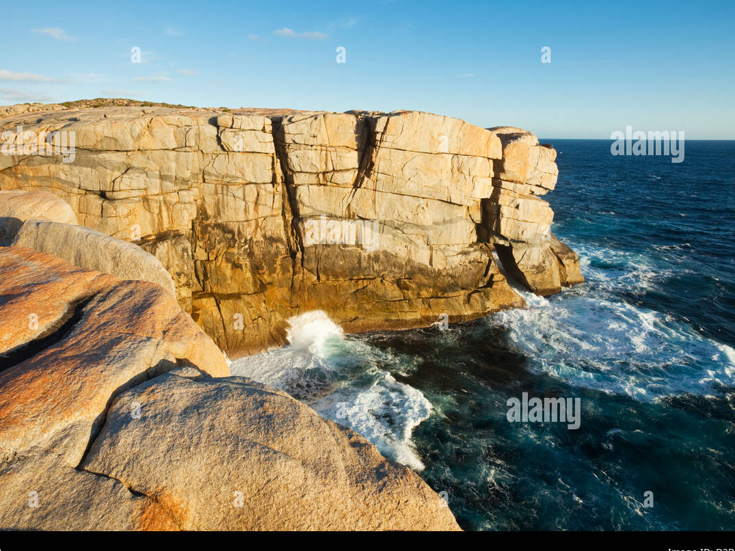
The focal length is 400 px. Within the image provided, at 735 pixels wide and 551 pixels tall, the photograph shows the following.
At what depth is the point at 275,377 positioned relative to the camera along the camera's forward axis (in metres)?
22.1

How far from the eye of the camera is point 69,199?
22.8 meters

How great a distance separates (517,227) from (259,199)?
1823cm

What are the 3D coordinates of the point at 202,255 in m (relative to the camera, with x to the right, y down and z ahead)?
(-10.96, -1.36, 25.64)

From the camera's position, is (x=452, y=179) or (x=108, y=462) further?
(x=452, y=179)

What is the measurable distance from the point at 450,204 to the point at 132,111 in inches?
921

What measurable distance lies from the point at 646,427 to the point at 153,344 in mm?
20618

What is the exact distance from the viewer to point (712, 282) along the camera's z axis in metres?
32.9

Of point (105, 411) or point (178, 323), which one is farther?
point (178, 323)

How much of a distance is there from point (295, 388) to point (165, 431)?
1445cm

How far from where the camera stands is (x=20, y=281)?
9763 mm

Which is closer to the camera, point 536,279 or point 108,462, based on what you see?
point 108,462

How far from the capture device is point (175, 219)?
82.0ft

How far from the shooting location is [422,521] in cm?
671

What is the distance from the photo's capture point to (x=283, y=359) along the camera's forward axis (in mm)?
23669

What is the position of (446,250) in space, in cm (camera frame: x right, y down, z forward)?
(546, -179, 2834)

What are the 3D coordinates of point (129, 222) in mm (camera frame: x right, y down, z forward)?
(-14913, -3330, 23837)

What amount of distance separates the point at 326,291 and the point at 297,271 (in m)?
2.44

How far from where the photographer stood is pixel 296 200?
26.5 m

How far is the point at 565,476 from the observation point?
53.6ft

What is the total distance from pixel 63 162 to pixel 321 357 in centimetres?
1951

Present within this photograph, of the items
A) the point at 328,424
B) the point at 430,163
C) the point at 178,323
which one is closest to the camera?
the point at 328,424

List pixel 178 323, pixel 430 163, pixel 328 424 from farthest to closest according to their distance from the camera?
pixel 430 163, pixel 178 323, pixel 328 424
